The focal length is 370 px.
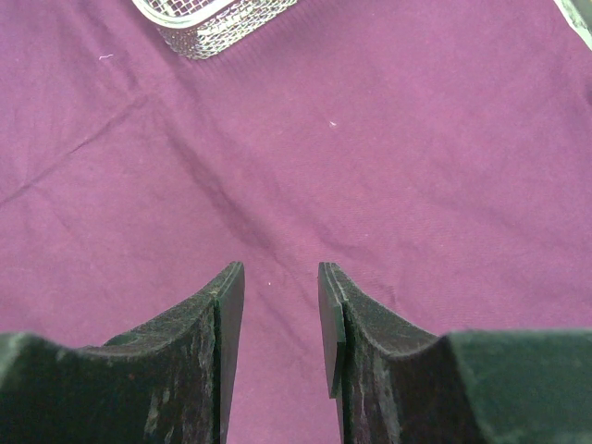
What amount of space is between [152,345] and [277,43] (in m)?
0.262

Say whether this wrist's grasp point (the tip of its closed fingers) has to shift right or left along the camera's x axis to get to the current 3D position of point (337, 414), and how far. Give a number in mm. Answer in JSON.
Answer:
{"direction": "right", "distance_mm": 17}

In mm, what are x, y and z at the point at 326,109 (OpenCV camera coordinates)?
(22, -87, 279)

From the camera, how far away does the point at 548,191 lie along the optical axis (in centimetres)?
29.1

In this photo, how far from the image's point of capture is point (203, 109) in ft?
0.893

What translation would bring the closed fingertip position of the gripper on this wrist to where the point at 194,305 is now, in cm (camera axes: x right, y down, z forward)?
(-2.1, 0.4, -5.2)

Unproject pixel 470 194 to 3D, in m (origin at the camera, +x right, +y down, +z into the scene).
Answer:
(0.137, -0.023, 0.287)

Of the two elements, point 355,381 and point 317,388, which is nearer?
point 355,381

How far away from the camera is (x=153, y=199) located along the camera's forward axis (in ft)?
0.889

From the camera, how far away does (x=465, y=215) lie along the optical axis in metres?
0.287

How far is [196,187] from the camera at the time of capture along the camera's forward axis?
0.895 feet

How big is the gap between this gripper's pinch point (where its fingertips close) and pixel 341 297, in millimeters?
51

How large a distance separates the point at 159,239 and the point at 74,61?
0.475 ft

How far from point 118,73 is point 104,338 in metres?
0.197

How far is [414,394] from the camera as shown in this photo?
46 millimetres

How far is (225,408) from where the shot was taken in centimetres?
10.7

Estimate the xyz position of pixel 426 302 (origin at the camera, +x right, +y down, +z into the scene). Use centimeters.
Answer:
(10.2, 6.2, 28.5)

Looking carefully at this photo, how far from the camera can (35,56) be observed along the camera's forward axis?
263mm

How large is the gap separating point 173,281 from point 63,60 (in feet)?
0.596

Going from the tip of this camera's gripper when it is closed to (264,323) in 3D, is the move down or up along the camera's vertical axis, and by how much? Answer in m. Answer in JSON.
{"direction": "down", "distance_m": 0.058}

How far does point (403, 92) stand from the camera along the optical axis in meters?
0.283

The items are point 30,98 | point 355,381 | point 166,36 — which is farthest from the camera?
point 30,98

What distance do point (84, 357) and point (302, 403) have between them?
0.272 m

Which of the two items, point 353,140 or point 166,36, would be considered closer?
point 166,36

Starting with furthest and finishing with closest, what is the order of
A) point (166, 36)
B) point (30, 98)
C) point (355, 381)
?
point (30, 98)
point (166, 36)
point (355, 381)

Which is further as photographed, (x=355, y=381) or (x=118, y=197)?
(x=118, y=197)

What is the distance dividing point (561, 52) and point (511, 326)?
225 millimetres
